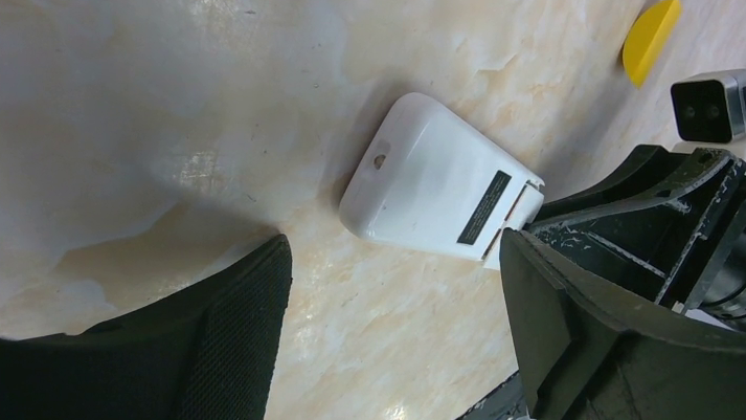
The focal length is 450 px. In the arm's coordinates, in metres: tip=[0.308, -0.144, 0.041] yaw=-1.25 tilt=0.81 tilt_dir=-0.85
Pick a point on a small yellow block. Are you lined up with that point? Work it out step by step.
Small yellow block: pixel (651, 28)
Spot straight below the gripper: (382, 228)
Error right in the image ≈ 0.219 m
Error up in the image ≈ 0.028 m
Image right, in the arm's axes = (cos(yaw), sin(yaw)) = (cos(-1.25), sin(-1.25)) = (0.315, -0.949)
Image up, in the arm's axes = (-sin(yaw), cos(yaw)) = (0.949, 0.315)
Move = error right · image right + error up · image up = 0.219 · (0.315, -0.949) + 0.028 · (0.949, 0.315) = (0.096, -0.199) m
Target = tip + move = (0.308, -0.144) + (0.096, -0.199) = (0.404, -0.343) m
Distance to move = √(0.096² + (-0.199)²) = 0.221 m
Lined up (within 0.02 m)? 0.221 ≥ 0.02, so no
